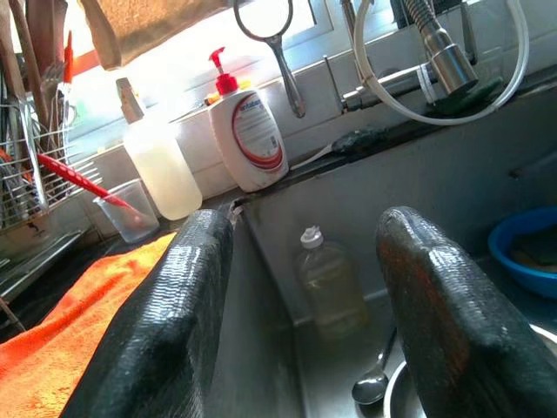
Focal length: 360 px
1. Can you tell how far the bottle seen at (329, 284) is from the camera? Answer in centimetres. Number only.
46.9
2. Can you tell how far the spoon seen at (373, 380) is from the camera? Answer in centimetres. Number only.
40.0
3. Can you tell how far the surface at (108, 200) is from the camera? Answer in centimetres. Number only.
45.6
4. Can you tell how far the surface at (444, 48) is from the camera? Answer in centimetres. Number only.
25.7
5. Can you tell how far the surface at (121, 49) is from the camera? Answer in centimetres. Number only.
47.3
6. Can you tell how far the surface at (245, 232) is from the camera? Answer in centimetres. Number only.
45.4
